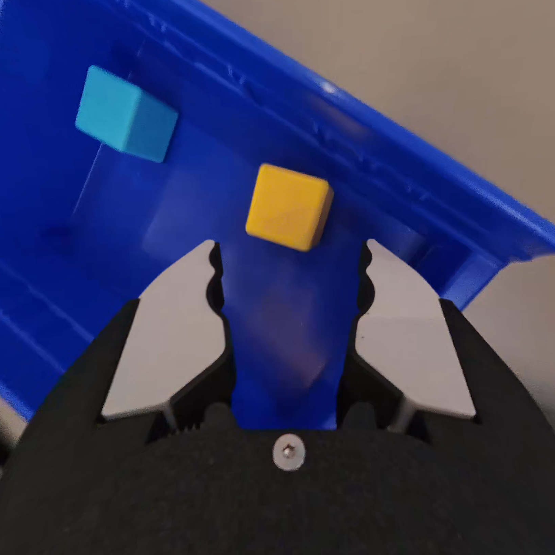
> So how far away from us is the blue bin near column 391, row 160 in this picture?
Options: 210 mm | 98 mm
98 mm
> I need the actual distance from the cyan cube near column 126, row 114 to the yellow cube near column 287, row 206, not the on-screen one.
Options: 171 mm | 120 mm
120 mm
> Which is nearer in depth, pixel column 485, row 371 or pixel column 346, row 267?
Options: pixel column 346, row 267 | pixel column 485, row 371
pixel column 485, row 371
